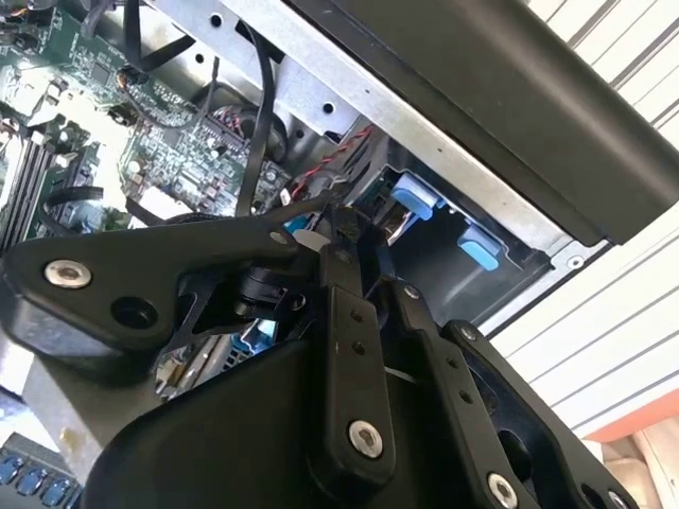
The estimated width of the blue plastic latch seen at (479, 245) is ten millimetres.
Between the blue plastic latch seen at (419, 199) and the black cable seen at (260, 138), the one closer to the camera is the blue plastic latch.
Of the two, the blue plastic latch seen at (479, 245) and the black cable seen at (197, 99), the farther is the black cable.
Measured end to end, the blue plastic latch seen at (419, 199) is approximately sixteen millimetres.
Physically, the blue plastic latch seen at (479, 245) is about sixteen millimetres in length.
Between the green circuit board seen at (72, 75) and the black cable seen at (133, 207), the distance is one hundred fifty-two millimetres.
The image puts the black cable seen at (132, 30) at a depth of one hundred ninety-one millimetres.
